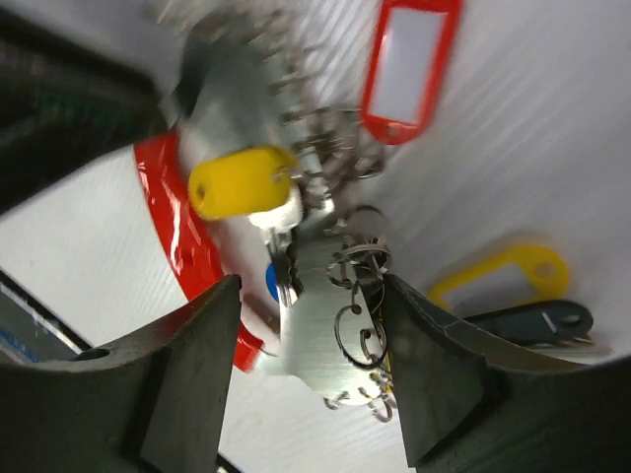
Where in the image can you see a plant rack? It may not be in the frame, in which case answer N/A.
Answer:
N/A
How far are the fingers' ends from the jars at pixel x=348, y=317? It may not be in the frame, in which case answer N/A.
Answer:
N/A
